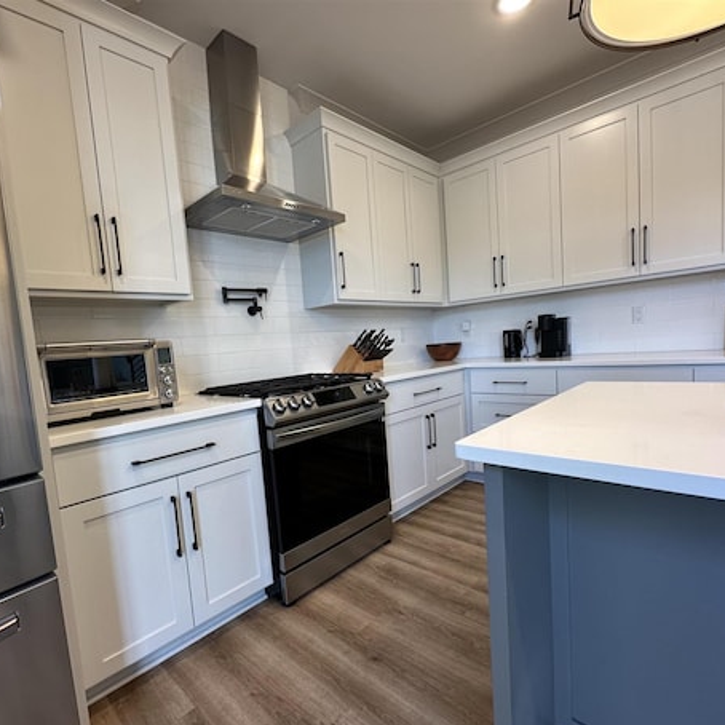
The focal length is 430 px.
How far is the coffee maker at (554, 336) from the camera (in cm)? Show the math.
Opposite edges: (552, 314), (552, 358)
Physical size ≈ 32.4 cm
Size in pixels = 358 - 314 = 44 px
Distance from the camera = focal length × physical size / size in pixels = 430 × 32.4 / 44 = 316.6 cm
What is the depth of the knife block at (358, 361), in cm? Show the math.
Opposite edges: (334, 365), (383, 366)
Physical size ≈ 33.8 cm
Size in pixels = √((383 - 334)² + (366 - 365)²) = 49 px
Distance from the camera = focal length × physical size / size in pixels = 430 × 33.8 / 49 = 296.6 cm
